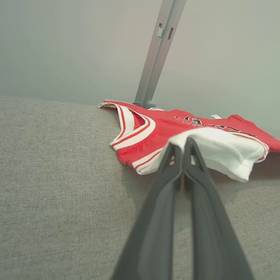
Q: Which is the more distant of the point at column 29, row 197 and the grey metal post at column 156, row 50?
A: The grey metal post at column 156, row 50
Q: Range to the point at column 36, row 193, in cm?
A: 19.1 centimetres
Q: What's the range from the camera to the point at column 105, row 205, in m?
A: 0.196 metres
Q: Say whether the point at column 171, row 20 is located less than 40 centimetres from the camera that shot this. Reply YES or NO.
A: NO
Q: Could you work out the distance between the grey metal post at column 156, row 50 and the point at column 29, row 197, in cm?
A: 54.7 centimetres
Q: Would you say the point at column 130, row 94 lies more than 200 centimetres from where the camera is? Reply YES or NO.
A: NO
